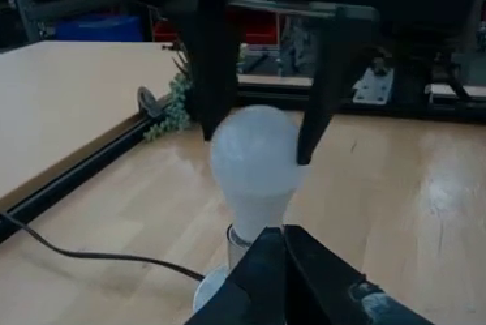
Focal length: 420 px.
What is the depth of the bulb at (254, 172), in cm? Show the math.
Physical size ~ 4.3 cm
Opposite edges: (219, 185), (294, 158)
Size in pixels = sqrt((294 - 219)**2 + (185 - 158)**2) = 80 px
Distance from the camera = focal length * physical size / size in pixels = 420 * 4.3 / 80 = 22.6 cm
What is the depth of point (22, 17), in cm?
291.7
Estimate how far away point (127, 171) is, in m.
0.525
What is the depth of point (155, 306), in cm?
32.8
